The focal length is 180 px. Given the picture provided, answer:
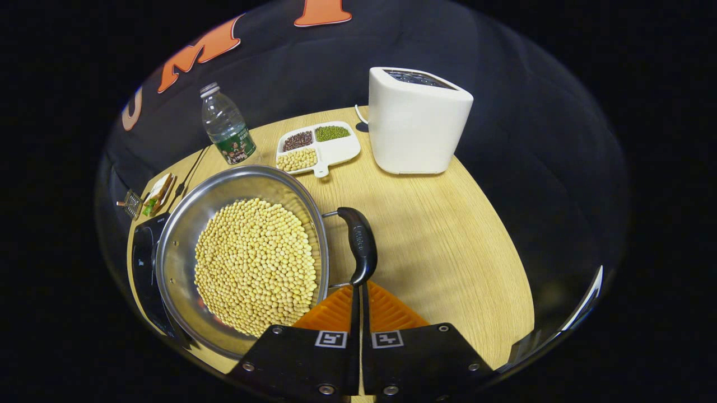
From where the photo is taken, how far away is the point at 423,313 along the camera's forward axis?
0.593 feet

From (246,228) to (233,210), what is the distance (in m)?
0.05

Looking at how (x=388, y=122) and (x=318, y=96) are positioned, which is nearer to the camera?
(x=388, y=122)

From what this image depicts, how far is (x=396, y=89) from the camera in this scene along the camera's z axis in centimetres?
16.4

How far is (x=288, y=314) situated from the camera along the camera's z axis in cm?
17.1

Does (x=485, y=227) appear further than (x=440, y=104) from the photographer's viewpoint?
Yes

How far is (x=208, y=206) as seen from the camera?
0.760 ft

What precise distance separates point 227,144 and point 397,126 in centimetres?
26.1

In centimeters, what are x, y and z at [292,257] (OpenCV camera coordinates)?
(-7.8, 5.3, 21.2)

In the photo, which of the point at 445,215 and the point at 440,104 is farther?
the point at 445,215

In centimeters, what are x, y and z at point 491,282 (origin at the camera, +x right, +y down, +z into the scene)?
(18.5, 9.9, 18.8)

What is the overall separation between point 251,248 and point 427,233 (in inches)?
9.60

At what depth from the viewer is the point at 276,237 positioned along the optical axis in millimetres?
228

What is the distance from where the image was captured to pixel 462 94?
15.4 cm

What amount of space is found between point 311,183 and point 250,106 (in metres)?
0.43

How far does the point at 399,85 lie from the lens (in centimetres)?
16.1

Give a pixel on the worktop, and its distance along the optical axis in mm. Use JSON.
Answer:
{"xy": [448, 246], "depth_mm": 229}

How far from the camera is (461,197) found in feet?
0.90
